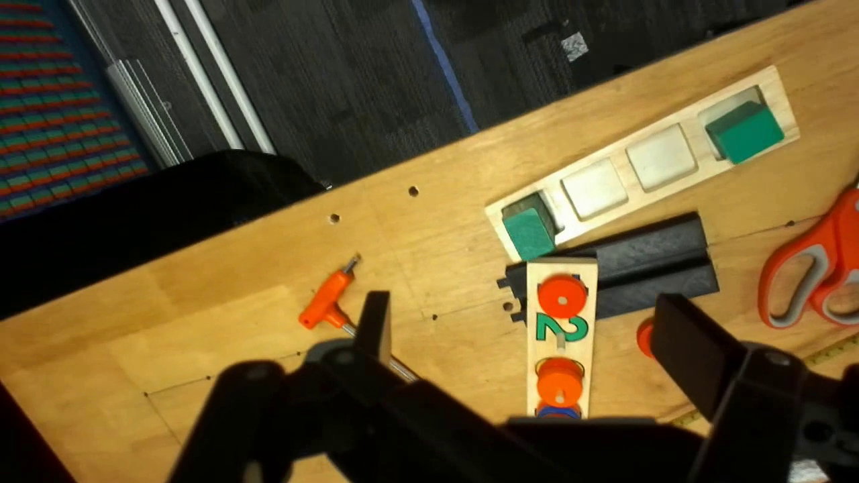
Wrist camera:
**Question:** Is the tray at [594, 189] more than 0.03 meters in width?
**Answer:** Yep.

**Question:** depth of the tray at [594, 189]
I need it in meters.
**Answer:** 0.380 meters or so.

